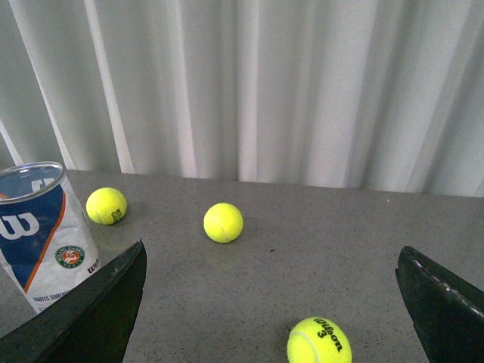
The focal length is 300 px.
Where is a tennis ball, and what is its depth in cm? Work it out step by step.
Position in the image: (316, 339)
Edge pixels: (288, 339), (347, 339)
Span in the image = 347 - 288 = 59 px
Actual span ~ 6.2 cm
Distance = focal length * actual span / span in the image = 300 * 6.2 / 59 = 31.5 cm
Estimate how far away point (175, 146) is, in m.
0.714
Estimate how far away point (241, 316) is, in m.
0.399
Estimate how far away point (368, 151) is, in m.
0.692
